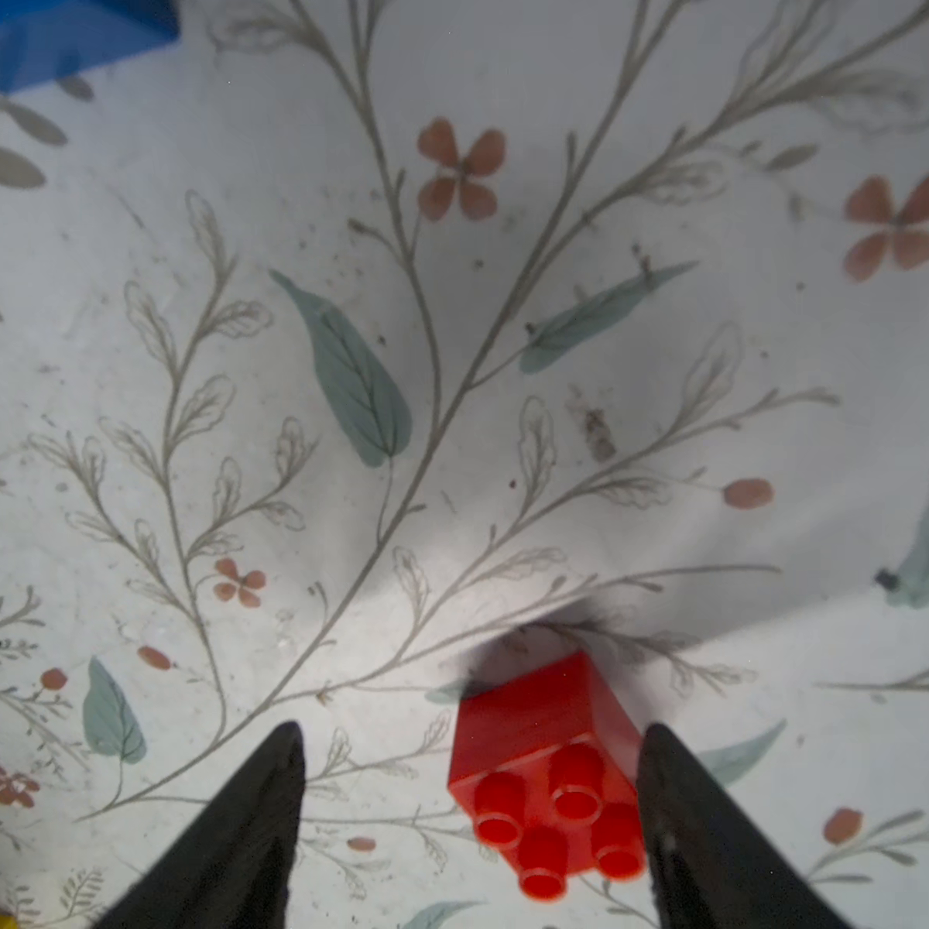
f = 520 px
1. Test item: indicate whether the glossy four-studded red brick at 548,772 is located left or right of the gripper. Tell me briefly.
Right.
